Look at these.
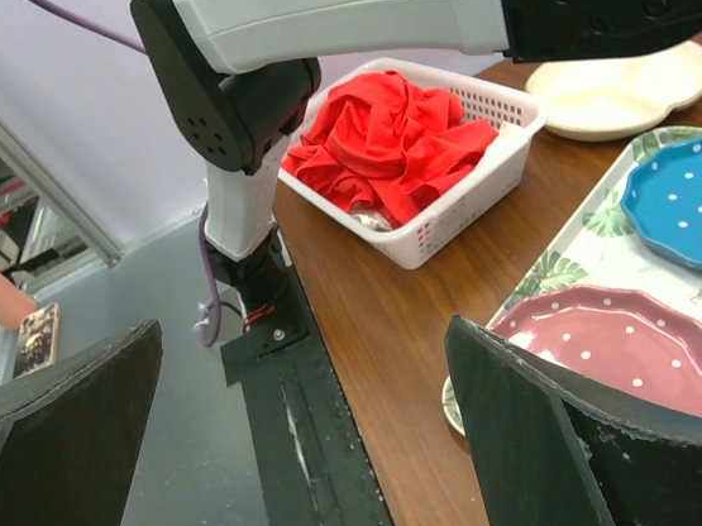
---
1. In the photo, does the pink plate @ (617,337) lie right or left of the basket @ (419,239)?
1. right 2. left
1
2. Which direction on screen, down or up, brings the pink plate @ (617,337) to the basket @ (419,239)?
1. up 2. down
1
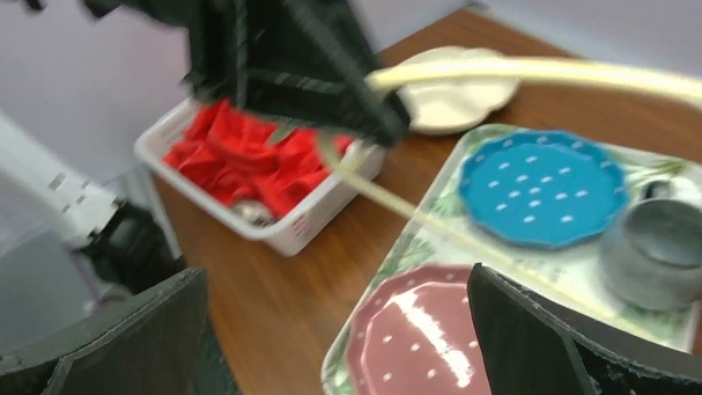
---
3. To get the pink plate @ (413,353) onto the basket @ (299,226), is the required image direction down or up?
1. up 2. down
1
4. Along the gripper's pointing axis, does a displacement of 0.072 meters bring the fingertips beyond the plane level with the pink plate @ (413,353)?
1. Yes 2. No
2
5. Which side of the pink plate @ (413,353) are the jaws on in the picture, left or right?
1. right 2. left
2
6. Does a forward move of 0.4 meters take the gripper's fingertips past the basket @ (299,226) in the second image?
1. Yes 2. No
1
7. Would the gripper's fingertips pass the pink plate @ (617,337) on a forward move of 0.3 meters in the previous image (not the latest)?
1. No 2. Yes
2
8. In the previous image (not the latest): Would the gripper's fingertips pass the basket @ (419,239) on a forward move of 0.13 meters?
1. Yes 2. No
2
